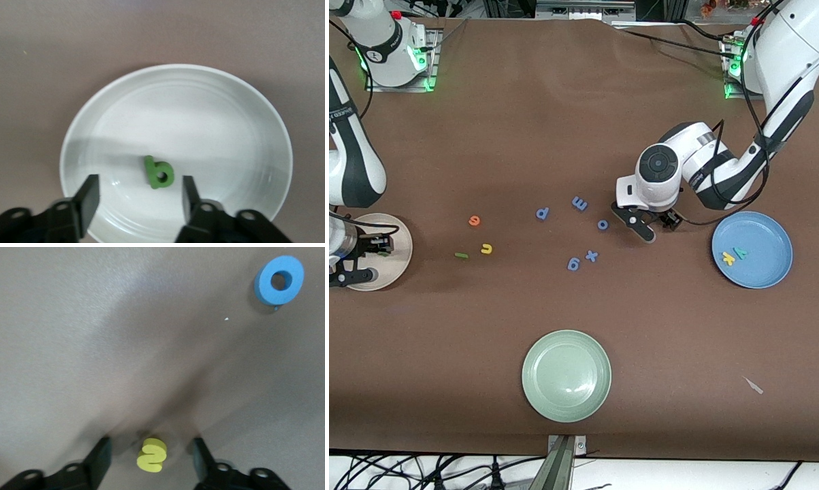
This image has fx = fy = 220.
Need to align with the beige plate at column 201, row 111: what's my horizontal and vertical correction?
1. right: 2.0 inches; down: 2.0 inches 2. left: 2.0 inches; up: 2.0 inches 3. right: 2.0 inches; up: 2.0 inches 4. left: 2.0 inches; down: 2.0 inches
3. right: 2.0 inches; up: 2.0 inches
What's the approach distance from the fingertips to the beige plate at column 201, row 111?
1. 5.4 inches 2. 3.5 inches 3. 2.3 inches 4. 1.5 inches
4. 1.5 inches
